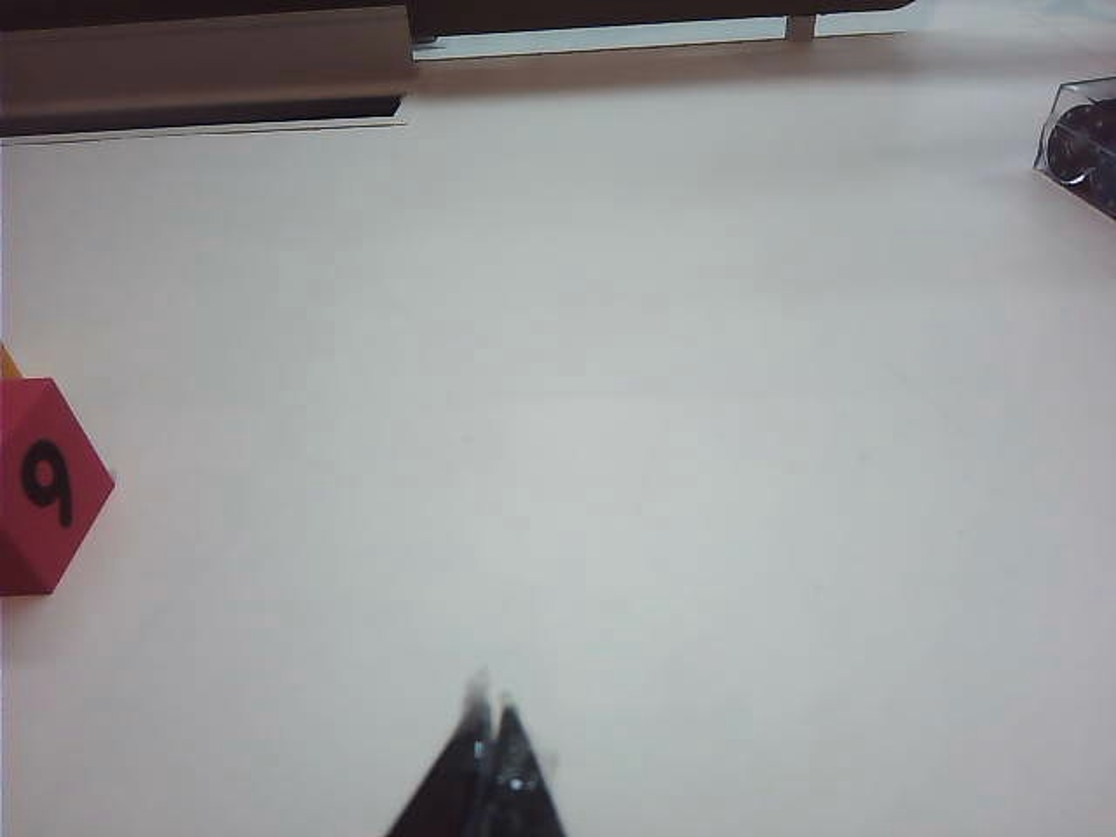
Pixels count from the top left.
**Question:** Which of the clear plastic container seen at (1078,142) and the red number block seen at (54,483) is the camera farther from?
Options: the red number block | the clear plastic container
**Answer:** the clear plastic container

